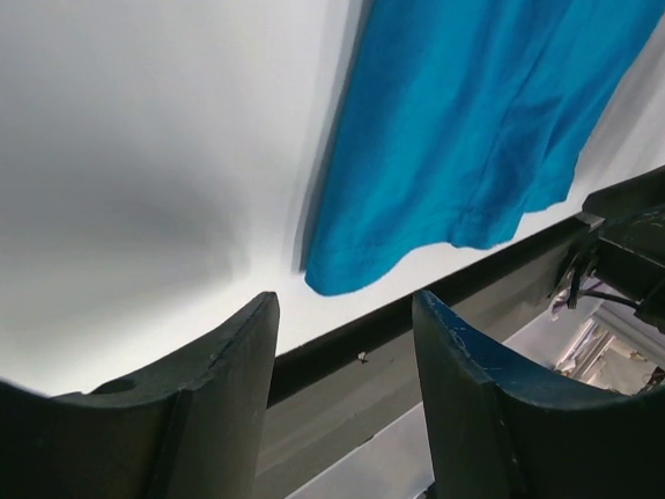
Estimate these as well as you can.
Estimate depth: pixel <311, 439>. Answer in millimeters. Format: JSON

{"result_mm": 279}

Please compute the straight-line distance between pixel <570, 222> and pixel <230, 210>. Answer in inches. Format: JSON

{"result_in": 14.7}

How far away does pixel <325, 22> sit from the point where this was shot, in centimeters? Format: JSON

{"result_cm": 12.0}

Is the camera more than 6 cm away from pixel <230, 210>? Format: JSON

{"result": true}

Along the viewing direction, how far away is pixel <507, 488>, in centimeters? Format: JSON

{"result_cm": 6.3}

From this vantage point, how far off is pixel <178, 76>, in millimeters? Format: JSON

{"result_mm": 104}

